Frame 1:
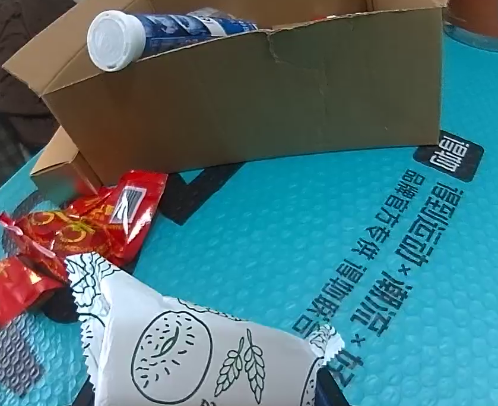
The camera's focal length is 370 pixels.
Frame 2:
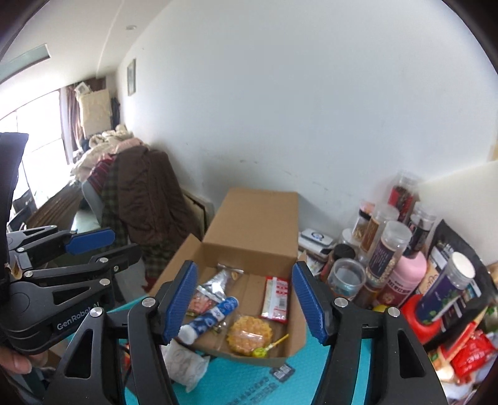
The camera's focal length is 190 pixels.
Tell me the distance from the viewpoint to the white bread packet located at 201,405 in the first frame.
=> 8.3 cm
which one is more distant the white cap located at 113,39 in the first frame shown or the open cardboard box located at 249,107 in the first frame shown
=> the open cardboard box
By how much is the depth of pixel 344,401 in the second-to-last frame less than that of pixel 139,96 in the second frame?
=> 118.3 cm
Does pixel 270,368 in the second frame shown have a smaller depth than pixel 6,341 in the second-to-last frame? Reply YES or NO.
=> NO
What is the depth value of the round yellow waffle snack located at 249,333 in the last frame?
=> 31.0 cm
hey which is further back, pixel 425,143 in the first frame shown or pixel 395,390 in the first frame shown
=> pixel 425,143 in the first frame shown
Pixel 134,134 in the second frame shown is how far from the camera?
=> 165.9 cm
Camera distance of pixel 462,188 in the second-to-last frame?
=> 17.4 cm
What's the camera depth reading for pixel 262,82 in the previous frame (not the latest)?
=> 17.9 cm
